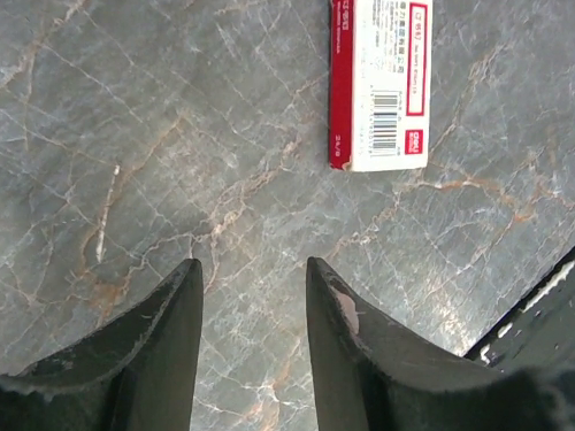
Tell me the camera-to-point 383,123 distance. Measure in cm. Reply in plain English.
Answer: Somewhere near 19.2 cm.
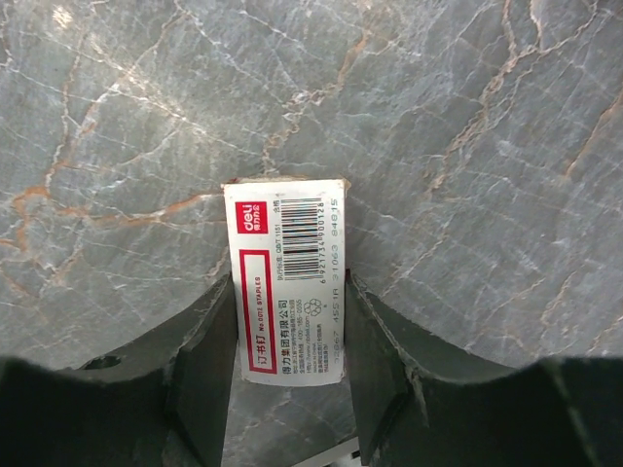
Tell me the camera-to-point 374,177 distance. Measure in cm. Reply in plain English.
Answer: Somewhere near 14.5 cm.
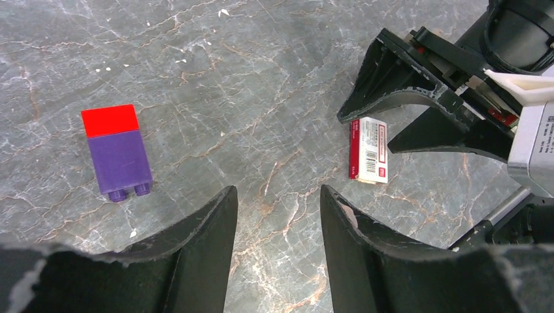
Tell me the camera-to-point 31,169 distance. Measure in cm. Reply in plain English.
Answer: Somewhere near 19.1 cm.
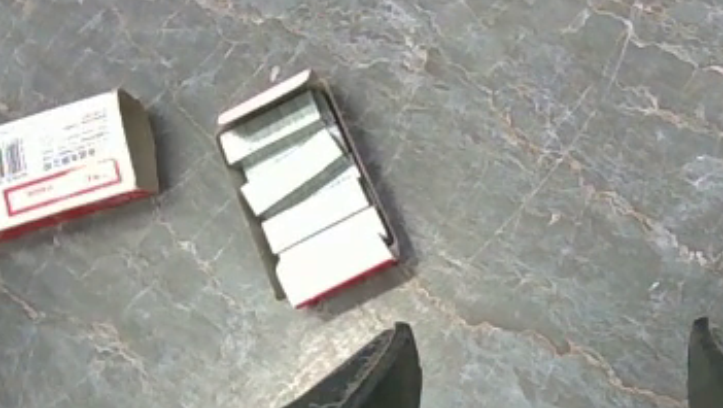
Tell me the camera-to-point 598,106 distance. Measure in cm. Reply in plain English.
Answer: Somewhere near 29.4 cm.
